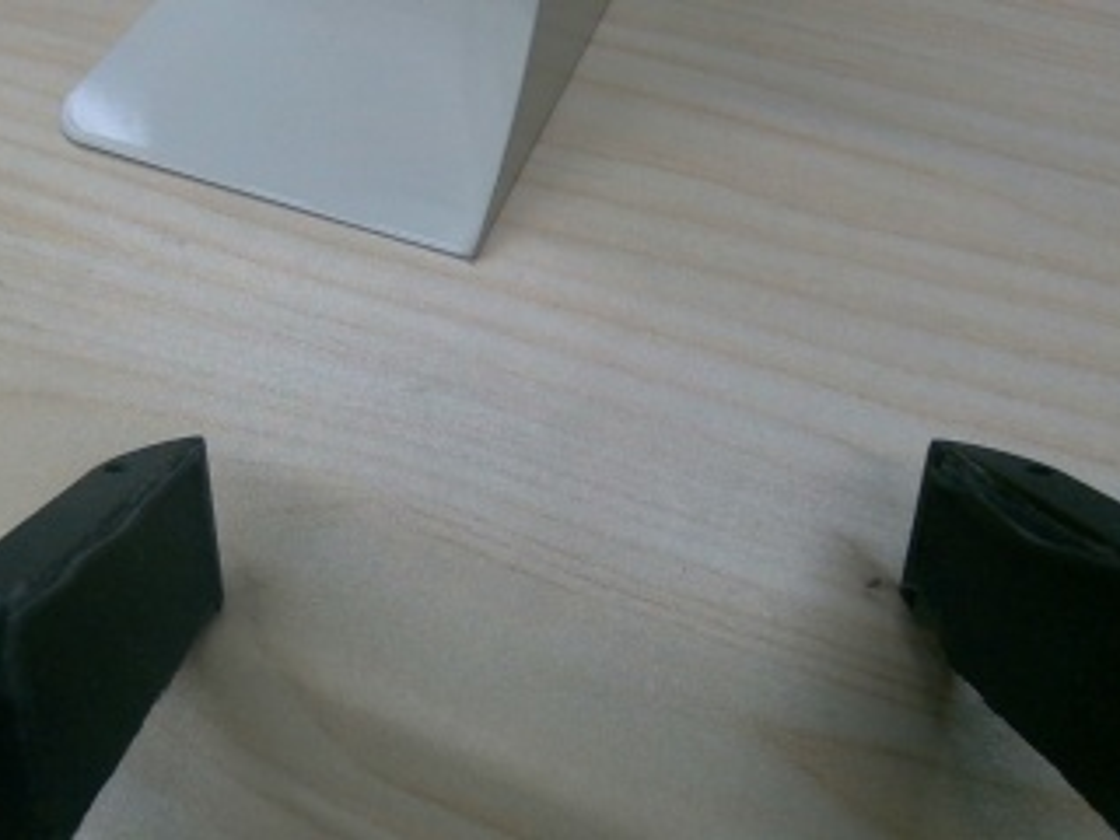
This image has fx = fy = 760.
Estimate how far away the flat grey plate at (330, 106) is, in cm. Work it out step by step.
Real size ~ 8.9 cm
Edges: (64, 129), (544, 129)
Apparent size = 544 - 64 = 480 px
Distance from the camera = focal length * real size / apparent size = 760 * 8.9 / 480 = 14.1 cm
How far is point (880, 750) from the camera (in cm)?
9.2
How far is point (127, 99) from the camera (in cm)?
14.2
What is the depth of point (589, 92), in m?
0.15
